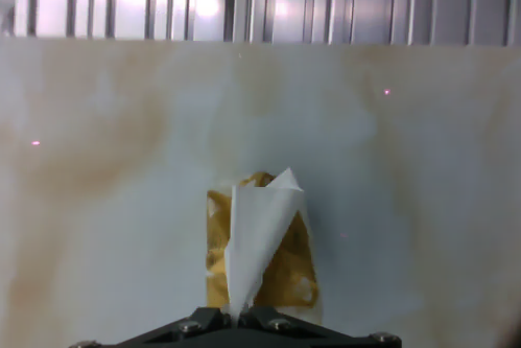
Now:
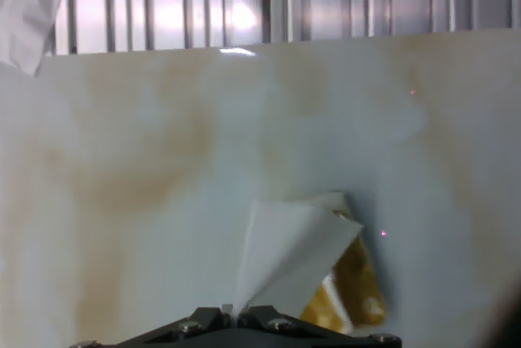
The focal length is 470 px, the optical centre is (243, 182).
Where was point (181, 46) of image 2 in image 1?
[141, 36]
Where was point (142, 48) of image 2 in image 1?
[102, 35]
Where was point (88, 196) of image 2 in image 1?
[37, 180]
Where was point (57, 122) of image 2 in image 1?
[11, 103]
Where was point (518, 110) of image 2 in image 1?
[467, 127]
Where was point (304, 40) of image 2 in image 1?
[265, 41]
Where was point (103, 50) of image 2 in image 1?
[63, 34]
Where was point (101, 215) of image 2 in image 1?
[50, 200]
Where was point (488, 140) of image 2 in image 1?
[435, 154]
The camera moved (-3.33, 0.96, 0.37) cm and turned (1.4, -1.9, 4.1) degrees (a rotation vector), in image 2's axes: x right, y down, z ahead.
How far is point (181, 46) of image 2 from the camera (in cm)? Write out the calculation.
In image 1: (141, 36)
Lens distortion: small
Corrected for the turn = (141, 36) rotated by (-1.4, 1.9, -4.1) degrees = (148, 56)
Shift in x = 148 − 181 = -33 px
Pixels from centre = 148 − 243 = -95 px
Depth = (focal length × move right − pixels from centre × move ahead) ÷ shift = (470 × (-3.33) − (-95) × 0.37) ÷ (-33) = (-1565.1 − (-35.15)) ÷ (-33) = -1529.95 ÷ (-33) = 46.4 cm
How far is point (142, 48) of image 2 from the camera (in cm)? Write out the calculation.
In image 1: (102, 35)
Lens distortion: small
Corrected for the turn = (102, 35) rotated by (-1.4, 1.9, -4.1) degrees = (110, 59)
Shift in x = 110 − 142 = -32 px
Pixels from centre = 110 − 243 = -133 px
Depth = (focal length × move right − pixels from centre × move ahead) ÷ shift = (470 × (-3.33) − (-133) × 0.37) ÷ (-32) = (-1565.1 − (-49.21)) ÷ (-32) = -1515.89 ÷ (-32) = 47.4 cm
